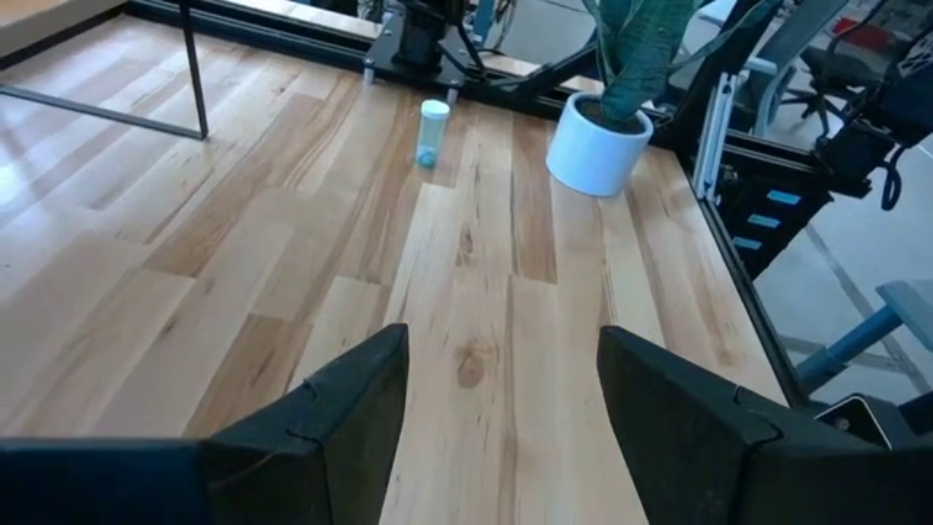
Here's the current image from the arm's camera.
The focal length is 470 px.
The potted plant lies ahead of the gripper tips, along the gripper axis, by 413 mm.
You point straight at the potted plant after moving 128 mm right and 25 mm up.
